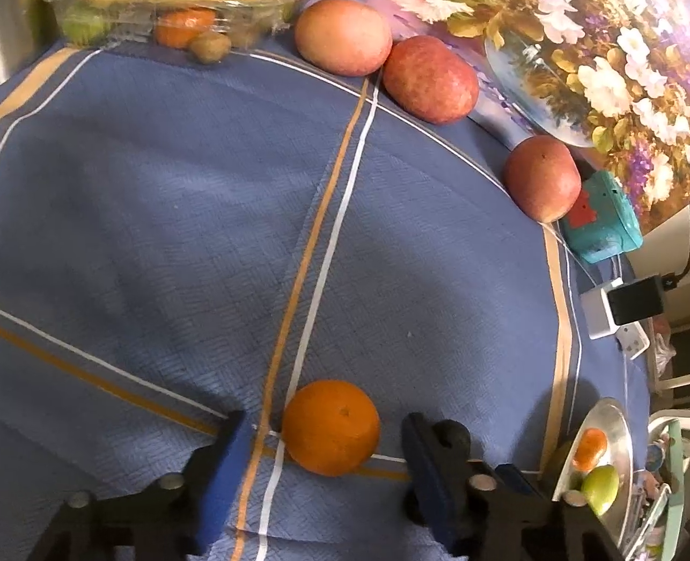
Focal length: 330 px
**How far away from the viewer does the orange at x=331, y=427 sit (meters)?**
0.102 meters.

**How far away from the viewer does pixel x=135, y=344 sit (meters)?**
0.106 meters.

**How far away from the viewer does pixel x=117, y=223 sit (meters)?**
0.117 meters.

